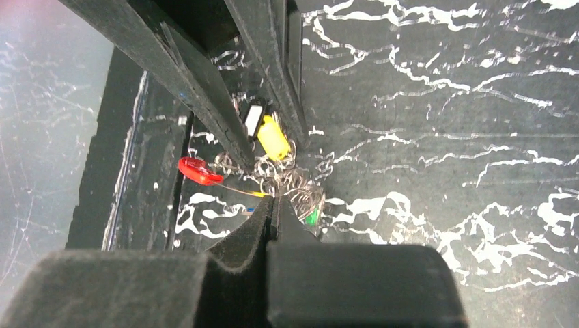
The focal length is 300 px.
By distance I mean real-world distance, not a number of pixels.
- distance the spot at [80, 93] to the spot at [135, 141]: 114 millimetres.
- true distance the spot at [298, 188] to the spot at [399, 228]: 92 millimetres.
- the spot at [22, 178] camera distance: 350 millimetres.
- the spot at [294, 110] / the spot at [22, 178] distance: 390 millimetres.
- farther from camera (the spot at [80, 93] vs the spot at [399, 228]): The spot at [80, 93].
